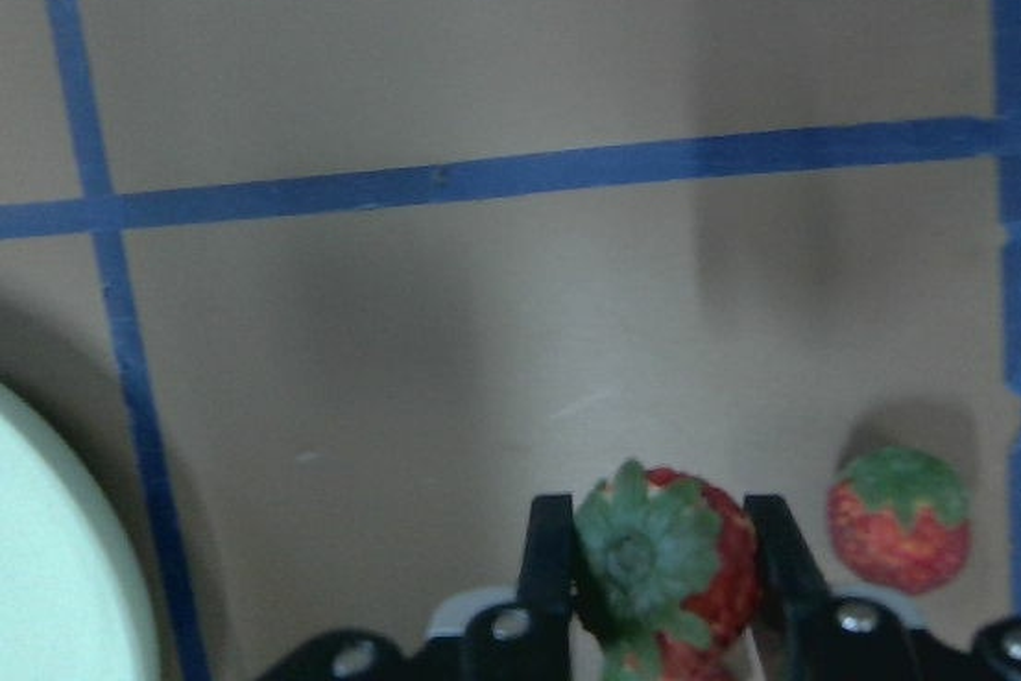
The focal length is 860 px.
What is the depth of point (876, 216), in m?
0.201
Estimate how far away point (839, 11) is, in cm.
19.4
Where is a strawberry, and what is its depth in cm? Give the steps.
Position in the image: (896, 501)
Edge pixels: (828, 520), (966, 520)
Size in the image = 966 - 828 = 138 px
Real size ~ 2.9 cm
Depth = focal length * real size / size in the image = 860 * 2.9 / 138 = 18.1 cm
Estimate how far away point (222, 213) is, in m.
0.229
